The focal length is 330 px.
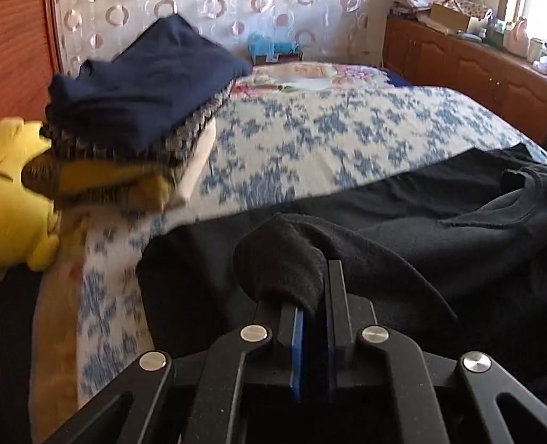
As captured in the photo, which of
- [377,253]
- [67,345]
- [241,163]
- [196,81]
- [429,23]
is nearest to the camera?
[377,253]

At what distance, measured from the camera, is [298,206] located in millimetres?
297

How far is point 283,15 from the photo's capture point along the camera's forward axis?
183.2cm

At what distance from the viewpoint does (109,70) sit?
0.313 m

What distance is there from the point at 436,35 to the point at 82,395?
215.8 cm

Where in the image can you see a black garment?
(377,217)

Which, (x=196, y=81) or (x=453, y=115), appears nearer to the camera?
(x=196, y=81)

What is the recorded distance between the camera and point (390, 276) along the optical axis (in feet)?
0.478

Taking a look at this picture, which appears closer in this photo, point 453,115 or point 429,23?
point 453,115

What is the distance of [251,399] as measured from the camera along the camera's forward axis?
6.7 centimetres

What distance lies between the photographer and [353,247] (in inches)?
5.69

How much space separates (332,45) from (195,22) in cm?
94.5

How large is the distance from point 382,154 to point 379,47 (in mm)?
2158

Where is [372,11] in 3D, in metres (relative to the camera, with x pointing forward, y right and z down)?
(1.870, 0.658, -1.467)

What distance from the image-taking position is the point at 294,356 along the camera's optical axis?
0.074 m

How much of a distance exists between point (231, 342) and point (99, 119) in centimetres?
26.2

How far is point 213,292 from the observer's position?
21.0cm

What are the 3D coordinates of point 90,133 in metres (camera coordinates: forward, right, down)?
(0.260, -0.171, -0.075)
